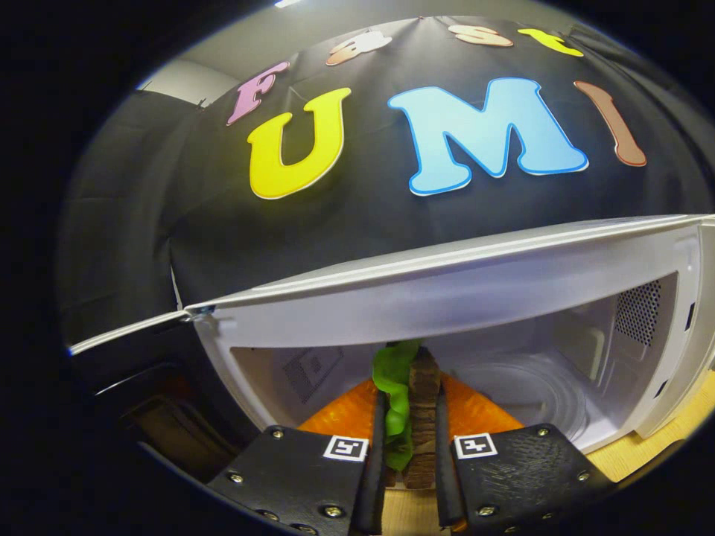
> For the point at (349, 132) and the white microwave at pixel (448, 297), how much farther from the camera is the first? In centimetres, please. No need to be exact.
37
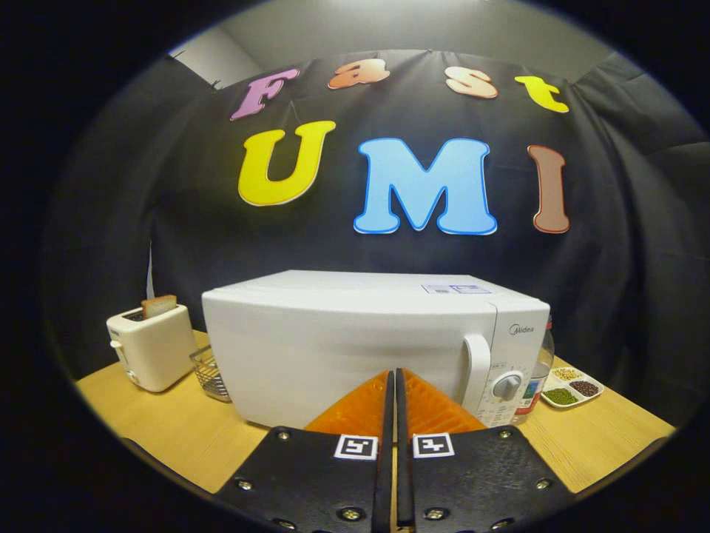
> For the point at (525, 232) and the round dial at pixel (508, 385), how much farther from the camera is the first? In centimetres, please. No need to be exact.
30
